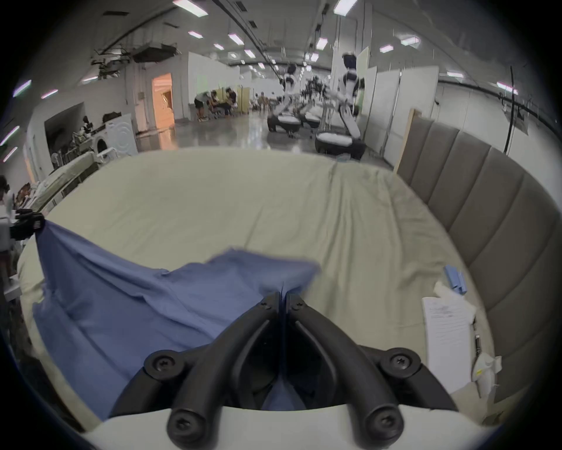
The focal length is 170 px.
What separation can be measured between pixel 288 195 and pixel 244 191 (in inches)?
4.84

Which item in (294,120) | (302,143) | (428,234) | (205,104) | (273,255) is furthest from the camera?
(205,104)

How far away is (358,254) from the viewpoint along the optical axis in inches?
12.31

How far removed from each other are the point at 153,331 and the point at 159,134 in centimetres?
613.8

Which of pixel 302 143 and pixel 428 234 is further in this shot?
pixel 302 143

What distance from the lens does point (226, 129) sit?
3.724m

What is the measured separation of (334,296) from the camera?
24.4 cm

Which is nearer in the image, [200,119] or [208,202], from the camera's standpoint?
[208,202]

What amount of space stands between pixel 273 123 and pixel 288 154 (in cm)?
306.8

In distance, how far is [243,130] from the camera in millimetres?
3591

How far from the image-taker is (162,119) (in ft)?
17.178

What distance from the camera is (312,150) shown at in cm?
248.7

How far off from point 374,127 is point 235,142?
2.897m

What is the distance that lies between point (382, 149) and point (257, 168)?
3081 mm

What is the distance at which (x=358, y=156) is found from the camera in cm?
204.2

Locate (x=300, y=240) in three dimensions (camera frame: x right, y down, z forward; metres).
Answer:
(0.039, 0.031, 0.333)

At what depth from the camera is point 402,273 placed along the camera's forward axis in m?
0.275

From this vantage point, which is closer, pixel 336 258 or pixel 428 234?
pixel 336 258

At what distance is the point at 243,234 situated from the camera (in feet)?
1.092

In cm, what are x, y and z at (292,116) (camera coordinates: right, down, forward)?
(26.1, -242.2, 322.0)

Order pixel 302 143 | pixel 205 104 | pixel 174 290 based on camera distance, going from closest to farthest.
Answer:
1. pixel 174 290
2. pixel 302 143
3. pixel 205 104

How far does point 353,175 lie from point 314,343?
674mm

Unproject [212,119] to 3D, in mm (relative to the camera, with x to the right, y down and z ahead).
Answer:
(-2714, -4184, 5361)
